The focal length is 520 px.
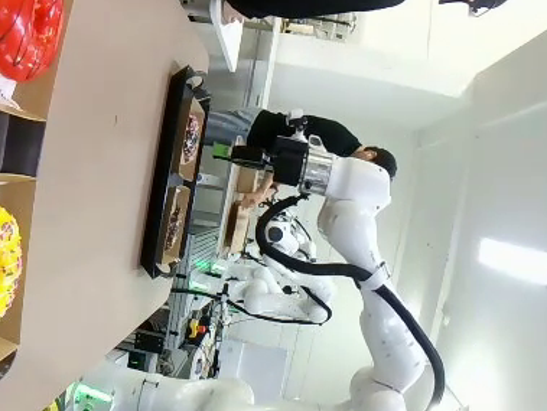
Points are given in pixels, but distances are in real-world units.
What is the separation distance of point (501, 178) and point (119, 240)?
255.8 cm

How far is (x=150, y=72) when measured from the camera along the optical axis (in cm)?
75.3

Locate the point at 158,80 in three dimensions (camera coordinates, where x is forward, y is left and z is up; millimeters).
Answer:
(803, 180, 202)

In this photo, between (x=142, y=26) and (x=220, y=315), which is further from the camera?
(x=220, y=315)

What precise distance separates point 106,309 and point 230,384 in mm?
444

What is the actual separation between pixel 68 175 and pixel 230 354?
2.610 m

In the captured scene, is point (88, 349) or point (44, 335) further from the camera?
point (88, 349)

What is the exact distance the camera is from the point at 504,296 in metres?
2.517

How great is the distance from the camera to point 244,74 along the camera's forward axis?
3.630 meters

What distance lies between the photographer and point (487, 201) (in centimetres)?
293.9

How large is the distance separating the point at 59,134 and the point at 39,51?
0.162 meters

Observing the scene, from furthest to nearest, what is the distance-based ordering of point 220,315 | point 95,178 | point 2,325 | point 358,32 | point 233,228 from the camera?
point 358,32
point 220,315
point 233,228
point 95,178
point 2,325

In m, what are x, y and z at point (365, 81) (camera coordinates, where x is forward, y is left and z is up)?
(3.705, -0.677, 0.904)

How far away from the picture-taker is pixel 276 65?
3.759 meters

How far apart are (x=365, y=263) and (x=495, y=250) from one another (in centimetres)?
205.0

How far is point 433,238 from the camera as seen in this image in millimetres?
3688

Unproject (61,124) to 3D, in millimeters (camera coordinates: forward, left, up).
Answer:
(487, 208, 84)

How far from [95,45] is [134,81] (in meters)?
0.156

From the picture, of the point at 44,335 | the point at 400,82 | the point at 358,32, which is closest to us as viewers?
the point at 44,335

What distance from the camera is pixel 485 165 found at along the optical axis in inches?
119.69

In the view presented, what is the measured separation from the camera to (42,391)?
519 millimetres

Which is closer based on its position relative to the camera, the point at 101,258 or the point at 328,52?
the point at 101,258

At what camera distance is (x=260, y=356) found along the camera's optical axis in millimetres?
2876
